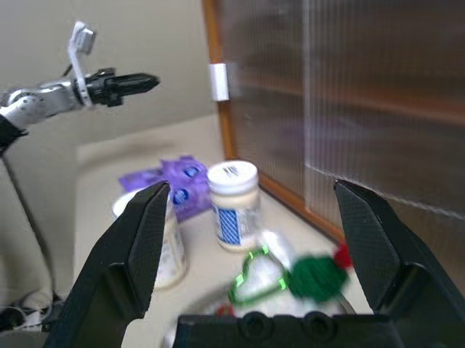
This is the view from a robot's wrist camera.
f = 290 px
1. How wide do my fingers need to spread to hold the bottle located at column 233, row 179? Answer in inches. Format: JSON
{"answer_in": 2.0}
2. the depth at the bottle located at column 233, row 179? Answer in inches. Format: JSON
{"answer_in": 11.6}
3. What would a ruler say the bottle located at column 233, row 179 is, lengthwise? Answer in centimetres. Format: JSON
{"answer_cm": 10.2}
